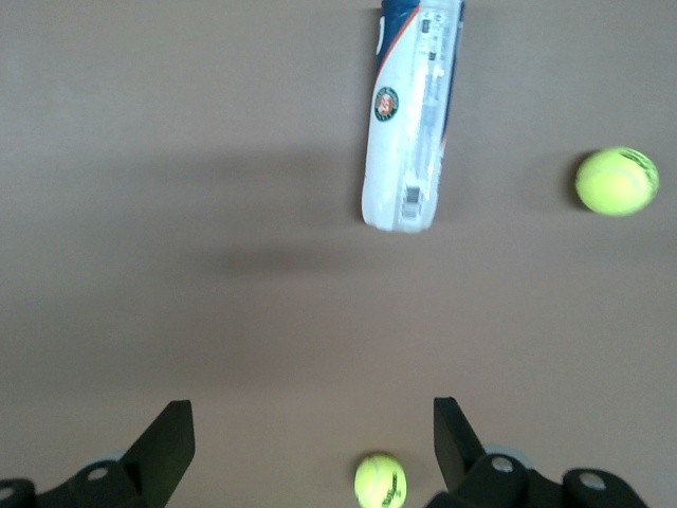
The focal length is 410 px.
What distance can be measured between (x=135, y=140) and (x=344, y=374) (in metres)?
0.365

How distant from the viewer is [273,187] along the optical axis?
45.1cm

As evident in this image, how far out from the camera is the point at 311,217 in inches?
18.12

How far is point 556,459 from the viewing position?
55.1 centimetres

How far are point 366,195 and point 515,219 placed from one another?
18.0 centimetres

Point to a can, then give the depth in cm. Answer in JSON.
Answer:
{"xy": [408, 138], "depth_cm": 36.3}

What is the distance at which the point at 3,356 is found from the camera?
0.526 meters

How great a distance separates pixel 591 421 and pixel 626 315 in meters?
0.153

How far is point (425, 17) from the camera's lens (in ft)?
1.096

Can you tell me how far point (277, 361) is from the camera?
0.517 meters

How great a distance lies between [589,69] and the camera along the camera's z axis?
406mm

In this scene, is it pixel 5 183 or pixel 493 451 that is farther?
pixel 493 451

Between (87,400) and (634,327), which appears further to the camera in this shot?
(87,400)

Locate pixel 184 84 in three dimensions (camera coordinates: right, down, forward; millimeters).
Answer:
(-162, -178, 421)

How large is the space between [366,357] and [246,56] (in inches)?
14.39

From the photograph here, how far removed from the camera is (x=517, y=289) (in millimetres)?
479

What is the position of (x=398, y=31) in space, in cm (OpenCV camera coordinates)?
(4.8, -19.0, 34.4)

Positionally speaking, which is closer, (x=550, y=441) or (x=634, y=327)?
(x=634, y=327)
